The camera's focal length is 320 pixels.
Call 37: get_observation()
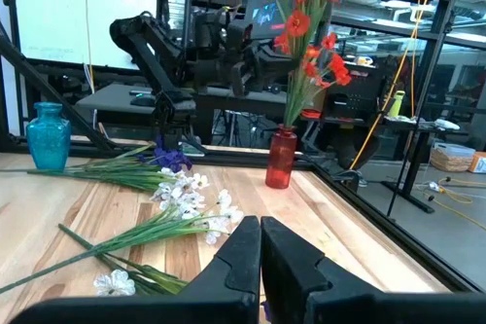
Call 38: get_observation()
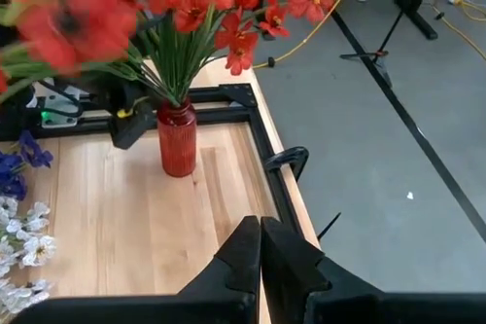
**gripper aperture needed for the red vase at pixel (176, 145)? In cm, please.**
4.9

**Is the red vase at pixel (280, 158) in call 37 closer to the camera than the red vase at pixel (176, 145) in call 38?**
No.

